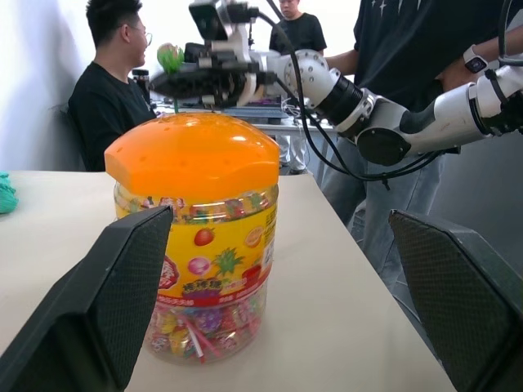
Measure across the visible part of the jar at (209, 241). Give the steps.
Actual size ≈ 21.1 cm
Edges: (182, 114), (234, 352)
Size in pixels = √((234 − 182)² + (352 − 114)²) = 244 px
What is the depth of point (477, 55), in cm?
75.3
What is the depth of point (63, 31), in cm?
93.3
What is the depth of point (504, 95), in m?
0.331
